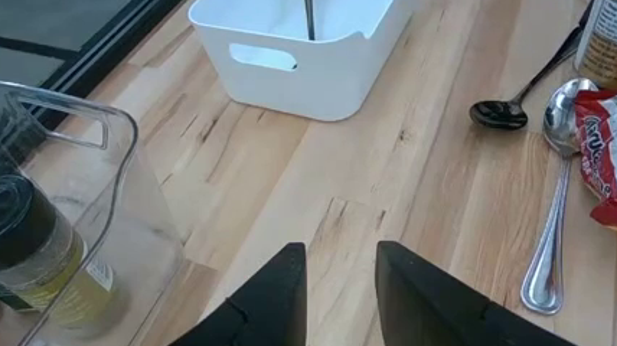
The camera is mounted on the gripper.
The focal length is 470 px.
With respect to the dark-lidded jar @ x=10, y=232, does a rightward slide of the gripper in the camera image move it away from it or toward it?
away from it

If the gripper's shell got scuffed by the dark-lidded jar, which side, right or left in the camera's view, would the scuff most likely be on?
left

